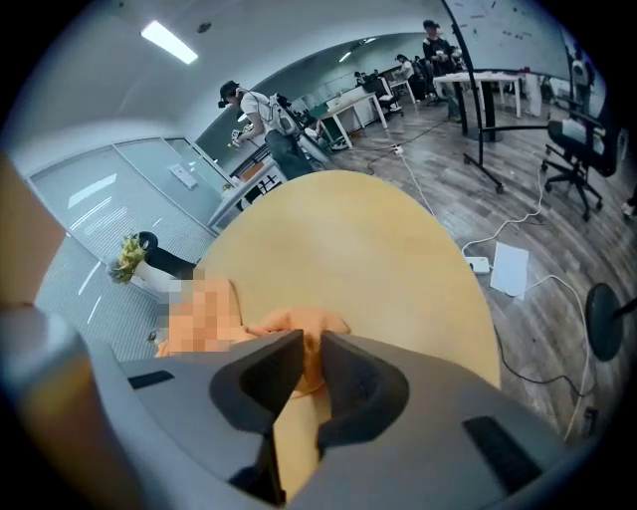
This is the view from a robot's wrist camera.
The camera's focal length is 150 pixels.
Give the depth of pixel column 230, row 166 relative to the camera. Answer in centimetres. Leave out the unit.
312.7
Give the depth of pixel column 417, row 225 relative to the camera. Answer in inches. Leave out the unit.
4.9
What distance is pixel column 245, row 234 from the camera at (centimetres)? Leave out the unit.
40.2
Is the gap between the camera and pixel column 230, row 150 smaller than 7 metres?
Yes
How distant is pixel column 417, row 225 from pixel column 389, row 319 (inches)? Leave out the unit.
3.6
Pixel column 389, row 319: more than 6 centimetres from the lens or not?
Yes
